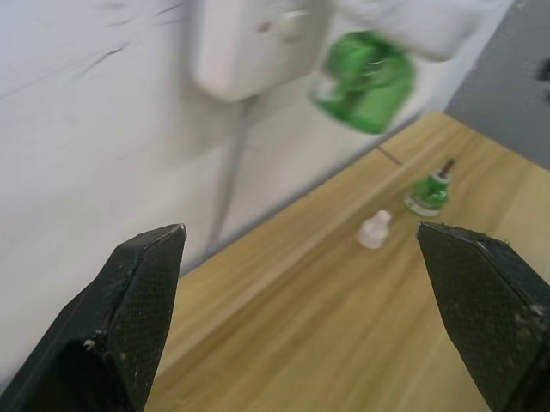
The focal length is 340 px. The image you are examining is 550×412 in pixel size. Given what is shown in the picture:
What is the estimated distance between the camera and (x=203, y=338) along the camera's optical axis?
26.3cm

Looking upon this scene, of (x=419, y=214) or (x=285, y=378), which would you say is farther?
(x=419, y=214)

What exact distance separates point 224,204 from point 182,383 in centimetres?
14.2

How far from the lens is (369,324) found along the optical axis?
289 millimetres

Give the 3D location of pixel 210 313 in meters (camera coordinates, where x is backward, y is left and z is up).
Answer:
(-0.277, 0.054, -0.089)

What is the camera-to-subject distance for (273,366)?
10.03 inches

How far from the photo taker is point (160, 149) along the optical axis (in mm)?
194

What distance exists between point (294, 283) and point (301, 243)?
4.7cm

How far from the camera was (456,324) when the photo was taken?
0.265ft

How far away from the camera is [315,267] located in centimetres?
32.0

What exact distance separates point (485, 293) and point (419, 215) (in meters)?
0.346

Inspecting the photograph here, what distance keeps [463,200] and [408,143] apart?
11.8 cm

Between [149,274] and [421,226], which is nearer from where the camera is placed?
[149,274]

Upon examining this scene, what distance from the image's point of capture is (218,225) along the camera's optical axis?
12.40 inches

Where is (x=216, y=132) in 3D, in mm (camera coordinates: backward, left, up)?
(-219, 38, 47)

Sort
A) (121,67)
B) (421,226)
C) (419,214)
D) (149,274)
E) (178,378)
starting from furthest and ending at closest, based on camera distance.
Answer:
1. (419,214)
2. (178,378)
3. (121,67)
4. (421,226)
5. (149,274)

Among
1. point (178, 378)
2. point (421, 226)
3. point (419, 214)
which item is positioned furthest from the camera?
point (419, 214)

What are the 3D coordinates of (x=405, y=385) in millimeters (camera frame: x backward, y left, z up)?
(-259, -99, -139)

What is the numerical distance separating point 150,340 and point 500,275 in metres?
0.074

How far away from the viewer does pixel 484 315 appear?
0.071 metres

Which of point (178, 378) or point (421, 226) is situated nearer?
point (421, 226)

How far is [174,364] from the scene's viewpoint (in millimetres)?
249
